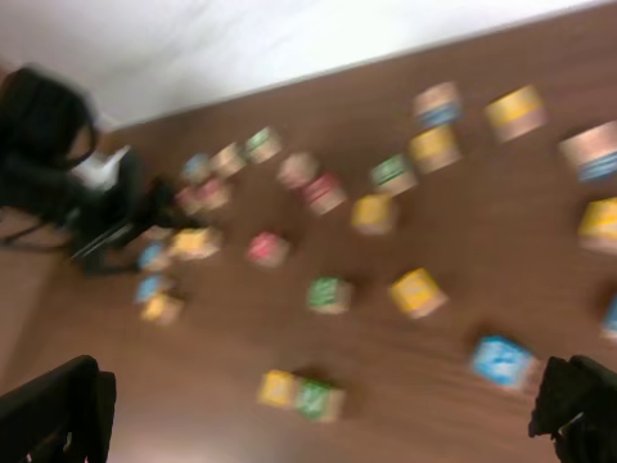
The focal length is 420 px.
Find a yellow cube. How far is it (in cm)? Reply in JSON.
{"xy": [419, 297], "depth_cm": 39.2}
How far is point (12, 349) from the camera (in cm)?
86.9
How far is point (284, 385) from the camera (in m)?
0.430
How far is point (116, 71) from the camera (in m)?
0.826
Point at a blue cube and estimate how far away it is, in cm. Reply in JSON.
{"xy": [503, 359], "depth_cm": 32.9}
